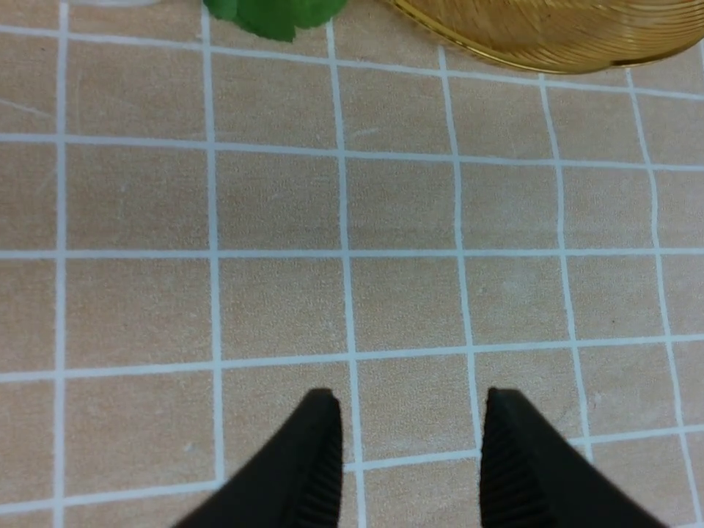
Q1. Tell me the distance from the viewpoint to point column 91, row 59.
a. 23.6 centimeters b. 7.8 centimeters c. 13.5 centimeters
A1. a. 23.6 centimeters

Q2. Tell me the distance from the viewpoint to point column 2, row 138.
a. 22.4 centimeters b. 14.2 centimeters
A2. a. 22.4 centimeters

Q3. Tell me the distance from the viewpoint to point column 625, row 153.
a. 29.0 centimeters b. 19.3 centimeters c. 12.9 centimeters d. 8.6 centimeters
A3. a. 29.0 centimeters

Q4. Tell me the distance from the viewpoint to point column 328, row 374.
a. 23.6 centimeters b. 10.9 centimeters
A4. a. 23.6 centimeters

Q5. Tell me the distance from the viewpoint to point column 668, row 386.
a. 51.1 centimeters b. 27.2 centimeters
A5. b. 27.2 centimeters

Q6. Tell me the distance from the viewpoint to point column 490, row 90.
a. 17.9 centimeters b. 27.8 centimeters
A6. b. 27.8 centimeters

